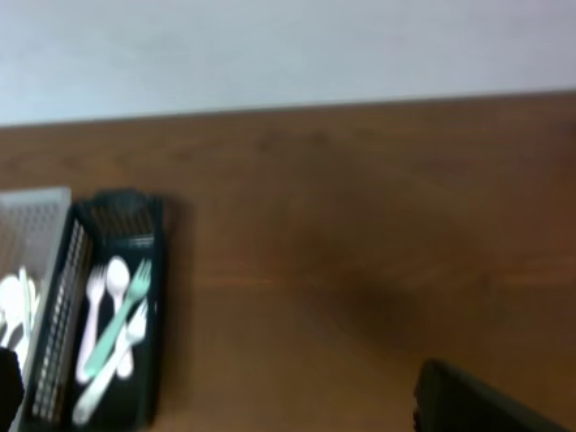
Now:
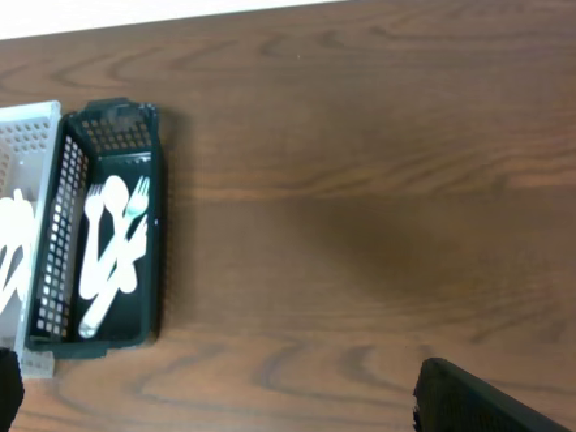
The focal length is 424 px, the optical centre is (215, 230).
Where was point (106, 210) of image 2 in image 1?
[107, 292]
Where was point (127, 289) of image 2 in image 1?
[123, 373]
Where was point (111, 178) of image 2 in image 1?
[113, 260]
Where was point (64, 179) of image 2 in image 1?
[69, 262]
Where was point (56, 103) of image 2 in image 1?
[67, 189]
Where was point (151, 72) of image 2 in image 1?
[157, 162]
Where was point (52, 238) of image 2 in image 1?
[54, 320]
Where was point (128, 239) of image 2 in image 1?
[127, 322]
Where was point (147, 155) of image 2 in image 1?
[150, 241]
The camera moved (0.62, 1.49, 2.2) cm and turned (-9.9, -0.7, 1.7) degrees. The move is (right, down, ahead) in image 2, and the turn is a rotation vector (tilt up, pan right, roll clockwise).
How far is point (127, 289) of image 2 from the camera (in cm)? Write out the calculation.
Match in image 1: (123, 373)
Lens distortion: small
Without the rotation = (123, 373) rotated by (9.9, 0.7, -1.7) degrees = (135, 297)
Parallax in x = 135 - 127 = 8 px, too small to triangulate
Estimated depth: about 50.0 cm
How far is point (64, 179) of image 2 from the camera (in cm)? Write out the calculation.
Match in image 1: (69, 262)
Lens distortion: small
Without the rotation = (69, 262) rotated by (9.9, 0.7, -1.7) degrees = (75, 193)
Parallax in y = 193 - 179 = 14 px
Pixels from centre = 193 - 230 = -37 px
Depth = (focal length * move down - pixels from centre * move ahead) / parallax = (424 * 1.49 - (-37) * 2.2) / 14 = (631.76 - (-81.4)) / 14 = 713.16 / 14 = 50.9 cm
